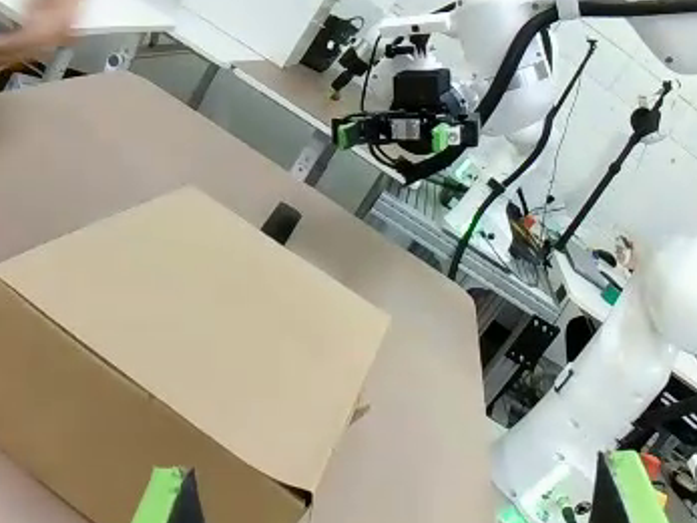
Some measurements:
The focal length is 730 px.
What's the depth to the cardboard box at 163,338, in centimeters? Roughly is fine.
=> I'd estimate 35 centimeters.
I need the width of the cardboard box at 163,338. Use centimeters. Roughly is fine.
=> Close to 18 centimeters.
